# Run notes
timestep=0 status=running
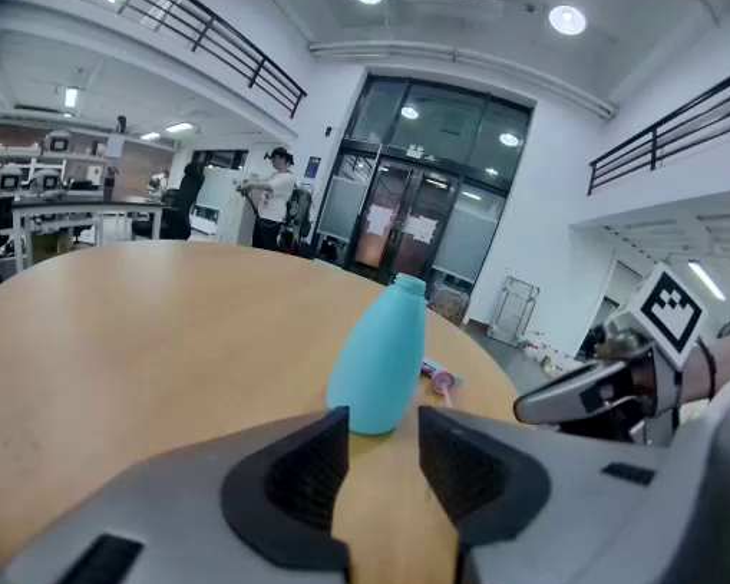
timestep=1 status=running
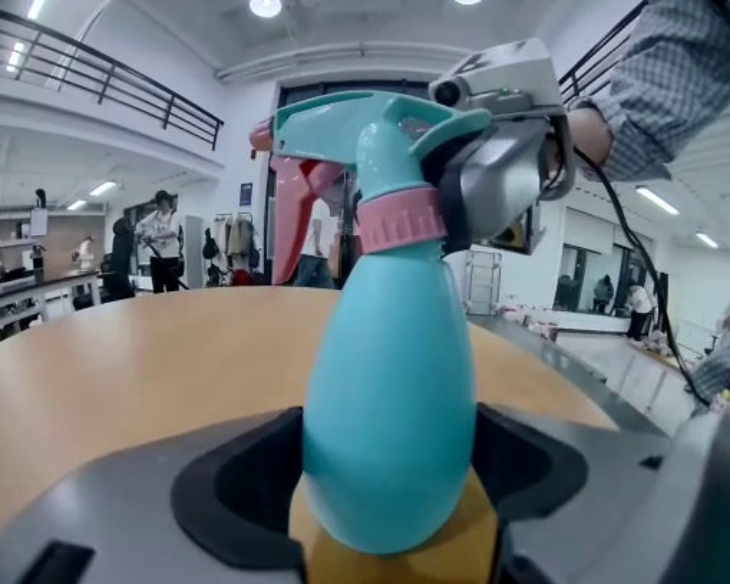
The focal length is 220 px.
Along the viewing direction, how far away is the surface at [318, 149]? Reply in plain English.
Relative to the camera, the surface at [318, 149] sits at a depth of 0.091 metres.
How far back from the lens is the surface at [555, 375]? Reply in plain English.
In camera coordinates, the surface at [555, 375] has a depth of 0.193 metres.
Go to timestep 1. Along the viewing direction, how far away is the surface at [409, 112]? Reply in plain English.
The distance between the lens and the surface at [409, 112] is 0.071 metres.
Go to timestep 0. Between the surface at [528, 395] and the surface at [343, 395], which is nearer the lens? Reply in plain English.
Weighing the surface at [343, 395] against the surface at [528, 395] for camera distance, the nearer is the surface at [528, 395].
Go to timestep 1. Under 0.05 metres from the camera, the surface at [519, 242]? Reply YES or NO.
NO
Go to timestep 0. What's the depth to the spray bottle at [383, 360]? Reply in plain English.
The distance between the lens and the spray bottle at [383, 360] is 0.192 metres.
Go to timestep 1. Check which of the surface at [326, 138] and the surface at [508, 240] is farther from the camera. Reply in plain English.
Of the surface at [326, 138] and the surface at [508, 240], the one with the larger depth is the surface at [508, 240].
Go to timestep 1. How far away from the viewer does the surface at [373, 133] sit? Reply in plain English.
The distance from the camera to the surface at [373, 133] is 0.068 metres.
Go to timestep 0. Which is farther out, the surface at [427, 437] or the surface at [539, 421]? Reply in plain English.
Of the two, the surface at [427, 437] and the surface at [539, 421], the farther is the surface at [539, 421].
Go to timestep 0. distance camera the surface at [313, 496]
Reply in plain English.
From where the picture was taken, the surface at [313, 496] is about 0.070 metres away.
